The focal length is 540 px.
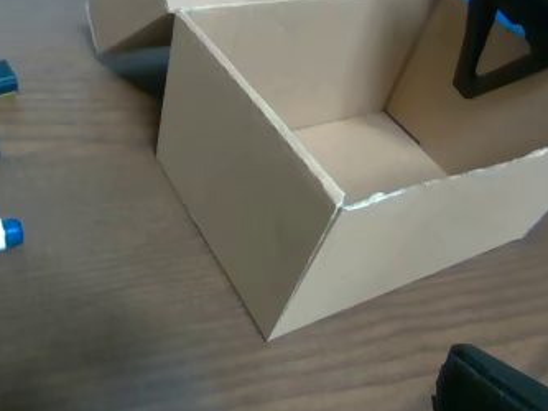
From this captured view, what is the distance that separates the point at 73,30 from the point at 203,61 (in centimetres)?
20.3

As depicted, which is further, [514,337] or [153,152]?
[153,152]

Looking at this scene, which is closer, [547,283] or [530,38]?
[530,38]

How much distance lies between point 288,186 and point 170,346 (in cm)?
9.4

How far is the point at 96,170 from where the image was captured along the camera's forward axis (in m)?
0.300

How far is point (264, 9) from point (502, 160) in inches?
6.74

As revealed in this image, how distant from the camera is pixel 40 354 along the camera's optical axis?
0.221 metres

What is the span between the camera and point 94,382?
0.221 meters

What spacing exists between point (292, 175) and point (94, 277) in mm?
115

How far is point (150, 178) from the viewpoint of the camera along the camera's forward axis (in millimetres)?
308

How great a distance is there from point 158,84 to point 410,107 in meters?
0.180

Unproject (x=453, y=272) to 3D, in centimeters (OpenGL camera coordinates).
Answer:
(9.9, -3.7, -32.4)

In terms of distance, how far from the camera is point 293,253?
220mm

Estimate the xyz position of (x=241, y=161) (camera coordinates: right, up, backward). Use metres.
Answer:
(-0.015, 0.019, -0.237)

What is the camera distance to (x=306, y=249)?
0.694 ft

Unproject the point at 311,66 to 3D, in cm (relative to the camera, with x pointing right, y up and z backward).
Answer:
(2.2, 8.7, -34.0)

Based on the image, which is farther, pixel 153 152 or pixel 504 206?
pixel 153 152

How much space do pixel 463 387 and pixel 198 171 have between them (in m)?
0.200

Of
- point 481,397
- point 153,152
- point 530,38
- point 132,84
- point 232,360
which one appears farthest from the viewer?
point 132,84

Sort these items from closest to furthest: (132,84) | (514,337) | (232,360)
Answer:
1. (232,360)
2. (514,337)
3. (132,84)

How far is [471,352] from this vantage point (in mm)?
95

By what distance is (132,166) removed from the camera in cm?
31.0

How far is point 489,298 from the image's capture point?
317 millimetres
